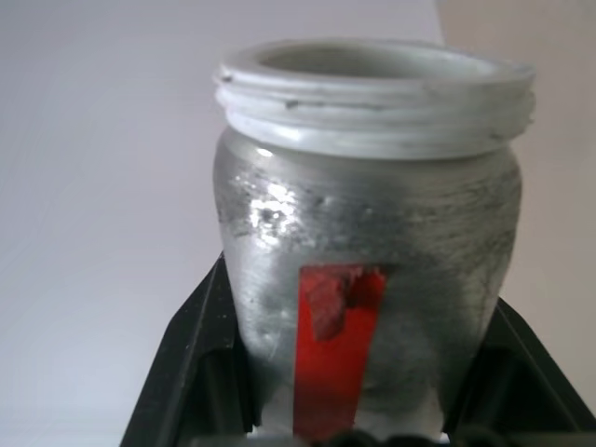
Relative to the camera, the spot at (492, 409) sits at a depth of 6.3 cm.
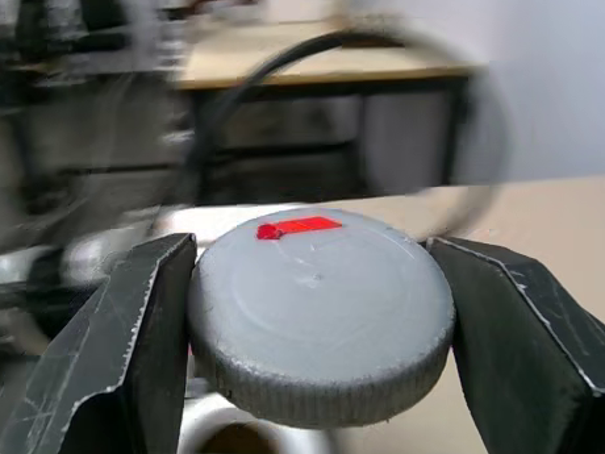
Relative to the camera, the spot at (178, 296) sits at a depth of 8.3 cm.
